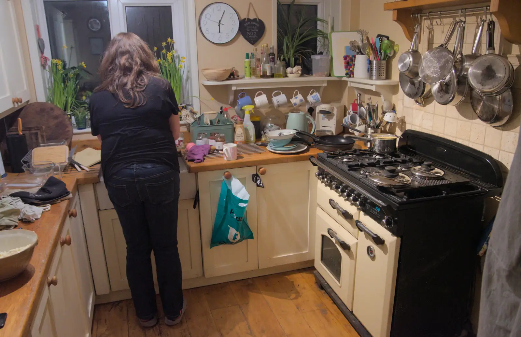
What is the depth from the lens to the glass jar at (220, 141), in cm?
260.4
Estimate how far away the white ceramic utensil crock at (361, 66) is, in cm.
266.6
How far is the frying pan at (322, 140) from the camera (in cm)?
257.8
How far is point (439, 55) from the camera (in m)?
1.993
